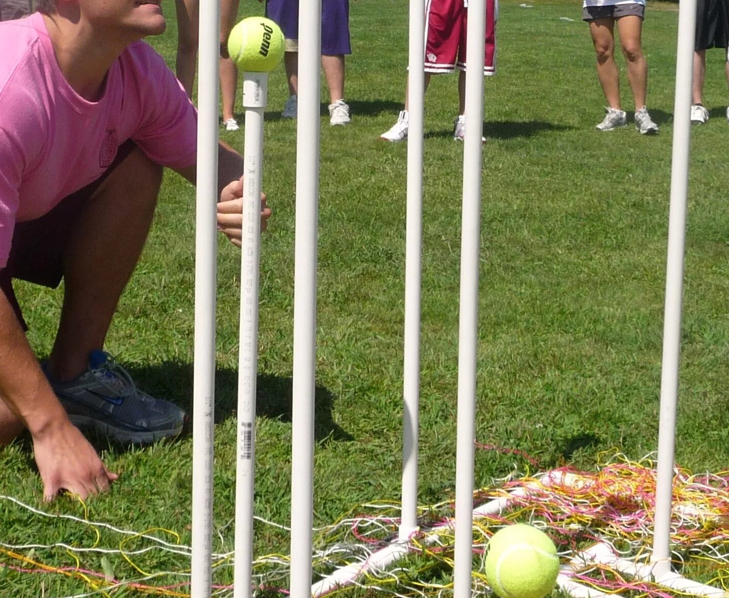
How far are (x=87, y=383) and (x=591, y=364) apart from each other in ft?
5.16

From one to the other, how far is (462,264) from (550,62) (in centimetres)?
1221

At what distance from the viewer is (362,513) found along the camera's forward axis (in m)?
3.18

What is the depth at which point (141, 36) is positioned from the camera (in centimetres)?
307

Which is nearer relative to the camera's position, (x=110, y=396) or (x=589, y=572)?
(x=589, y=572)

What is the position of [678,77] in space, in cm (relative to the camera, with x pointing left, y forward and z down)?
(-65, 273, -46)

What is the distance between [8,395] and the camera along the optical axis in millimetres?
3100

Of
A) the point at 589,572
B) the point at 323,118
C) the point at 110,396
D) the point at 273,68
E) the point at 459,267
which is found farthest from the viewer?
the point at 323,118

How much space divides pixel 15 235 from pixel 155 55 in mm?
622

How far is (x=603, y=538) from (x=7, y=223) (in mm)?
1541

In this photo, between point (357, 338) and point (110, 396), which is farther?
point (357, 338)

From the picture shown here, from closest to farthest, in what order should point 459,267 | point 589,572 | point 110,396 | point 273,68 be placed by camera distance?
1. point 273,68
2. point 589,572
3. point 110,396
4. point 459,267

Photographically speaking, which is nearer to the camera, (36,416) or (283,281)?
(36,416)

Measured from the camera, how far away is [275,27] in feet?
7.28

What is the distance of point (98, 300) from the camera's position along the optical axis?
3.67 meters

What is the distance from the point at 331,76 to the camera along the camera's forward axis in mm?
8973

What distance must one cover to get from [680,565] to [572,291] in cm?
211

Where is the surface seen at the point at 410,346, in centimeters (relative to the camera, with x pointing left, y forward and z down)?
(-10, 280, 10)

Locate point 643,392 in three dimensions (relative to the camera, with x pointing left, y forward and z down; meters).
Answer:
(-0.83, 3.96, 0.28)

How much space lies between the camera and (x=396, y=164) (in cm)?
756

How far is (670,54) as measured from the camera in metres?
16.6

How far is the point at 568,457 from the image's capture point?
3535 millimetres

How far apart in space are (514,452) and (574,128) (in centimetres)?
612
